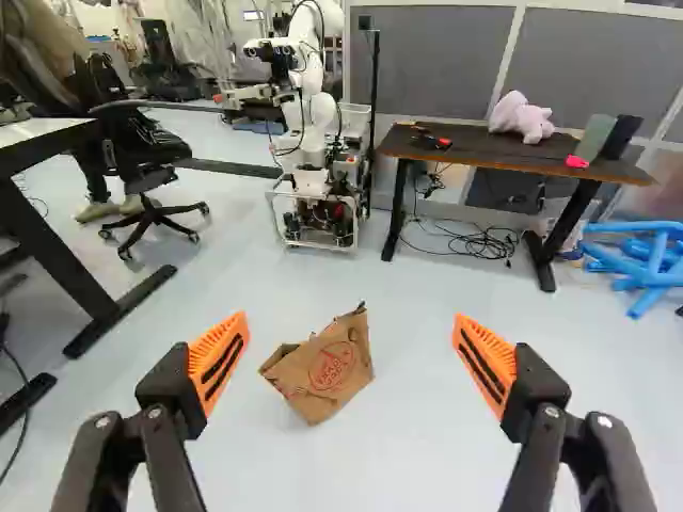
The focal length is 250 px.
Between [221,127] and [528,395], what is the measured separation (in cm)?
466.7

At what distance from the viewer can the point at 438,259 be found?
1.556 metres

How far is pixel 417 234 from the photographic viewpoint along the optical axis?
1.759m

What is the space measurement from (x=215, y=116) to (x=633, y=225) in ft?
17.699

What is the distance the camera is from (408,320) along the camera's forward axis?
1.219m

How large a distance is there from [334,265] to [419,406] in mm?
854

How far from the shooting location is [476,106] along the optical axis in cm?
143.5

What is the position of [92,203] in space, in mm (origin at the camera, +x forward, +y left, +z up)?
(1807, 1890, 448)

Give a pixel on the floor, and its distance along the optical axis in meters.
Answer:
(417, 401), 0.948 meters

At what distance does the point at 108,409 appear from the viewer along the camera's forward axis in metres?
0.899

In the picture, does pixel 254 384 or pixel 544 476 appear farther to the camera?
pixel 254 384

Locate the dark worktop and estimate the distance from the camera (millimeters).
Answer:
(487, 150), 1154 millimeters

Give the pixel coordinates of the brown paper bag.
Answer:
(332, 374)

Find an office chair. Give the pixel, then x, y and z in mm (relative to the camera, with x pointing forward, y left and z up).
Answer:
(151, 181), at (1361, 1087, 448)

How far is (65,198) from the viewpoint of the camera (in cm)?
211.3

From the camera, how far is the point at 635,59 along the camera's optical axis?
113.7cm

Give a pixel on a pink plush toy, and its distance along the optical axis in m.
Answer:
(519, 118), 1.224 m

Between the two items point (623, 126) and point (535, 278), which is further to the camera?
point (535, 278)

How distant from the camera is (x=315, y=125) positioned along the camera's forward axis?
3.793ft

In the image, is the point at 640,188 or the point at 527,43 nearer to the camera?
the point at 527,43

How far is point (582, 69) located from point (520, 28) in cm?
37.0

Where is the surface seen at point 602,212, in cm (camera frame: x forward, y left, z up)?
(162.7, -162.3, 33.8)
